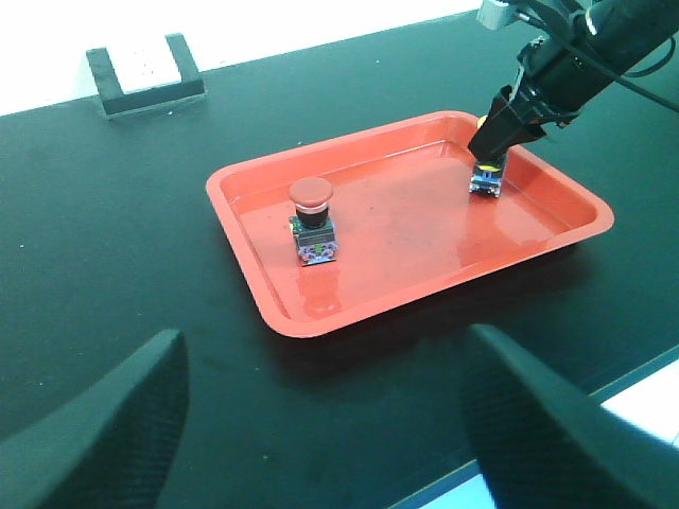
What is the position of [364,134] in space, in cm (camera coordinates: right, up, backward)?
(4.3, 11.6, -61.6)

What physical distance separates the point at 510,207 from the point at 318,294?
0.226 meters

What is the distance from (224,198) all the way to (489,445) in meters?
0.450

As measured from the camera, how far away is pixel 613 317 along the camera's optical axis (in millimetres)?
422

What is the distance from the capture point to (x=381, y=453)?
344mm

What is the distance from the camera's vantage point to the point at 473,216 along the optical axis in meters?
0.527

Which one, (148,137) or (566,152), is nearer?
(566,152)

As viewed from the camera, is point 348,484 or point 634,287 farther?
point 634,287

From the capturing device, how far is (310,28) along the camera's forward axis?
3.026 ft

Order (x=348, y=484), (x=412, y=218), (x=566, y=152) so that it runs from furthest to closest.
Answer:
1. (x=566, y=152)
2. (x=412, y=218)
3. (x=348, y=484)

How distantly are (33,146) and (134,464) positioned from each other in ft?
2.399

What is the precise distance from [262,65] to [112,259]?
1.625 feet

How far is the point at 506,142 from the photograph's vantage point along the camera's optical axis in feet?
1.597

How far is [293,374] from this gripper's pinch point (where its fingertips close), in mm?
285

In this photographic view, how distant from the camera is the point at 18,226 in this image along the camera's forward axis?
564 millimetres

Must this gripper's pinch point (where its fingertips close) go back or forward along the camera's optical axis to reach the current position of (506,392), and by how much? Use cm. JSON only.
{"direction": "back", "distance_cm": 2.3}

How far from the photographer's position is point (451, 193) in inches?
22.12

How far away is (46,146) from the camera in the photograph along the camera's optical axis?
70.2 cm

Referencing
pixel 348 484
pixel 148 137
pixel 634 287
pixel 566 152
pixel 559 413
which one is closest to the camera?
pixel 559 413

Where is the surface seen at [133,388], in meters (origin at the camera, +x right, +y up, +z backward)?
(-0.033, -0.026, -0.088)

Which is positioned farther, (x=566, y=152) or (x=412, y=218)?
(x=566, y=152)

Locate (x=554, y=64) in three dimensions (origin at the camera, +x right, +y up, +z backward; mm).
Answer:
(183, 136, -424)

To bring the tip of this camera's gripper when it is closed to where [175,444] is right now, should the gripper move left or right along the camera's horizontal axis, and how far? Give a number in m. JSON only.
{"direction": "left", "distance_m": 0.032}

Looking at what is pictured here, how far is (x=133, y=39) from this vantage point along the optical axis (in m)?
0.800

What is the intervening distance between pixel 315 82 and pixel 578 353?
1.881ft

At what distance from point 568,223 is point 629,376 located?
0.171m

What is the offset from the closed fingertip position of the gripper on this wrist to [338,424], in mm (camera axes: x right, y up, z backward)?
(7, -103, -240)
